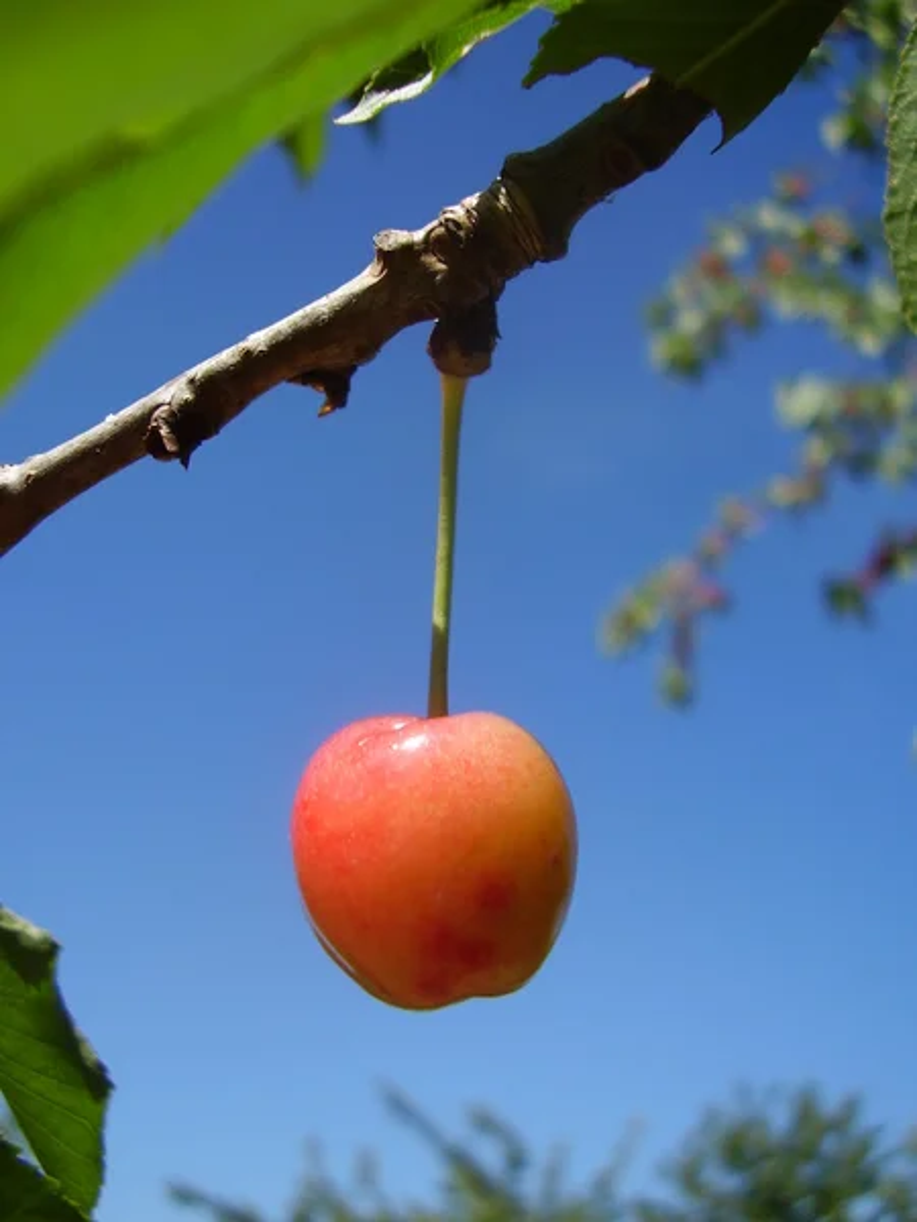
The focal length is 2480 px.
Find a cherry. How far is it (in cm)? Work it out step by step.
Position in the image: (433, 825)
Edge pixels: (433, 1009), (439, 324)
Apparent span = sqrt((439 - 433)^2 + (1009 - 324)^2) = 685 px
Actual span ≈ 5.1 cm
Depth = focal length * actual span / apparent span = 2480 * 5.1 / 685 = 18.5 cm
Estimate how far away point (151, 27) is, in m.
0.081
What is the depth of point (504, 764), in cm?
18.6
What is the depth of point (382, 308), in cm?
16.0
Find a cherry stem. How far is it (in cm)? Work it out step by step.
Position in the image: (447, 544)
Edge pixels: (435, 715), (455, 377)
Apparent span = sqrt((455 - 435)^2 + (715 - 377)^2) = 339 px
Actual span ≈ 2.7 cm
Depth = focal length * actual span / apparent span = 2480 * 2.7 / 339 = 19.8 cm
